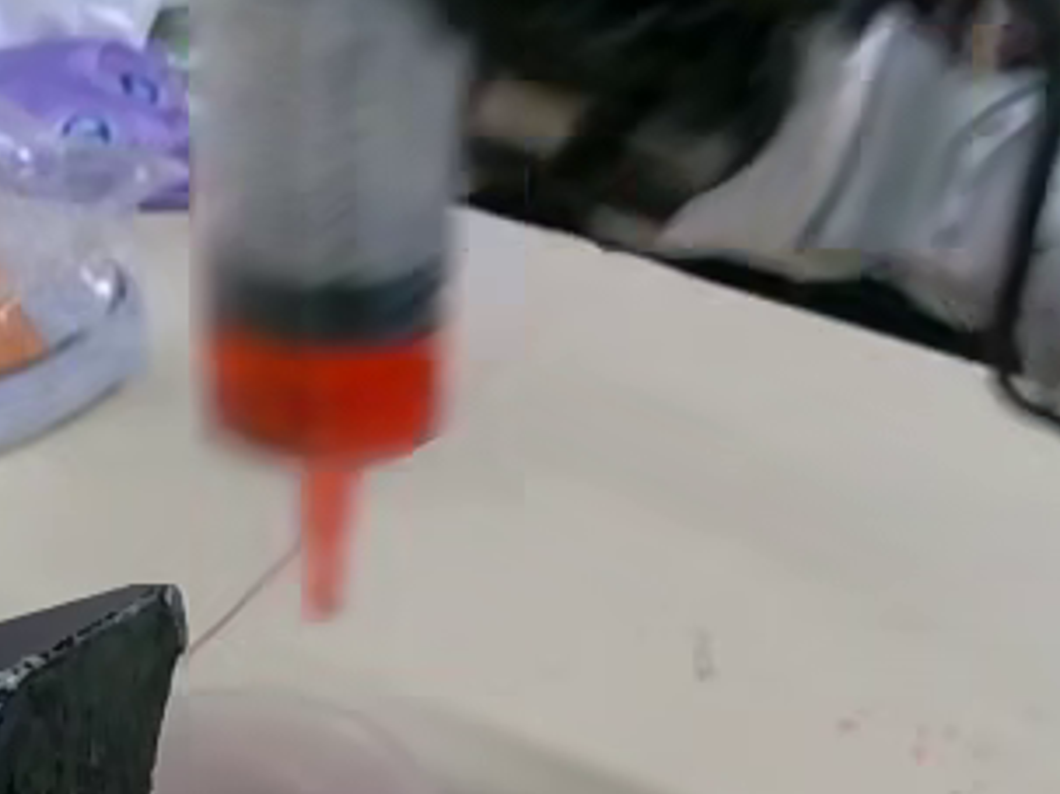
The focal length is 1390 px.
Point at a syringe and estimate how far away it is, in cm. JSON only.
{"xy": [327, 71], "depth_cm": 18.3}
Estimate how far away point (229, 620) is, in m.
0.440
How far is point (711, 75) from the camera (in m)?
0.208
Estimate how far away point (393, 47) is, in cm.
18.4
